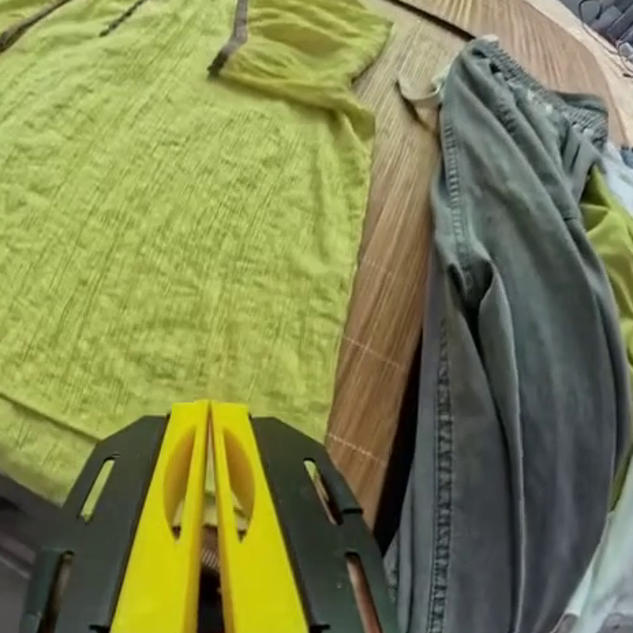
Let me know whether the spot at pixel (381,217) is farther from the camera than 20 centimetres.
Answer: Yes.
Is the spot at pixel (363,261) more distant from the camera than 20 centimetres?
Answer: Yes.
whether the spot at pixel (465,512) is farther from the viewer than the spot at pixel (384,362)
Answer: No.
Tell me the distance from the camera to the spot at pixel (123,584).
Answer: 5 centimetres.
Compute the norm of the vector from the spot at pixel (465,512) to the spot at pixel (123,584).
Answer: 24 centimetres.
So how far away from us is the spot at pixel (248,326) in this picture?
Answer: 27 centimetres.
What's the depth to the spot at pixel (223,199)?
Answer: 30 centimetres.
